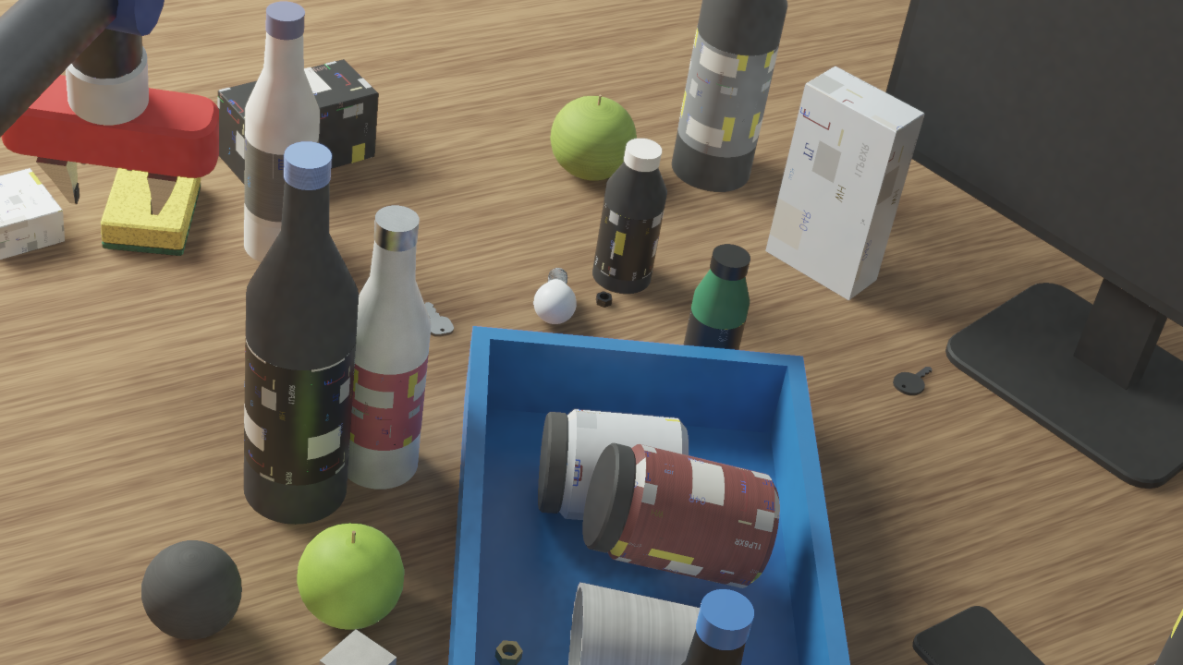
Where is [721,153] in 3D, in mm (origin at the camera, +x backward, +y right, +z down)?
(-1715, 120, -166)

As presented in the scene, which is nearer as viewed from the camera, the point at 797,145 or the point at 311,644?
the point at 311,644

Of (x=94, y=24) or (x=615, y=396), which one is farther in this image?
(x=615, y=396)

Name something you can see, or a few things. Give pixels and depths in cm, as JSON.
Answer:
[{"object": "jar", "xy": [681, 514], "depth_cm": 125.8}, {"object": "box", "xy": [843, 181], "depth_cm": 158.5}]

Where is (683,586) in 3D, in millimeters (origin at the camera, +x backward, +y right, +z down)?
(-1349, 67, 185)

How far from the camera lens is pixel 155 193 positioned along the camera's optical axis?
55.56 inches

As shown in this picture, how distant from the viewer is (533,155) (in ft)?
5.743

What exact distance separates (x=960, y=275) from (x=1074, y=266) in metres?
0.118

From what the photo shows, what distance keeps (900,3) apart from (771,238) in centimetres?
52.7

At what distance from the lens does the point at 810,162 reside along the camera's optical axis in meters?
1.601

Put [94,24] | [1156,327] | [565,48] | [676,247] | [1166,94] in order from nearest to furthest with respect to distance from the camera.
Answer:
[94,24] → [1166,94] → [1156,327] → [676,247] → [565,48]

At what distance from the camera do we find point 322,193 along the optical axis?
1.195 m

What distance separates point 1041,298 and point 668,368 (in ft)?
1.353

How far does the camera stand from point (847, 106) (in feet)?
5.077

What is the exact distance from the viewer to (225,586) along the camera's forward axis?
48.32 inches

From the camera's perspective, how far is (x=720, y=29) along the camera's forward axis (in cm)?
163.9

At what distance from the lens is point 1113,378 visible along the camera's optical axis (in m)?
1.584

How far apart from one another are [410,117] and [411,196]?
0.127 metres
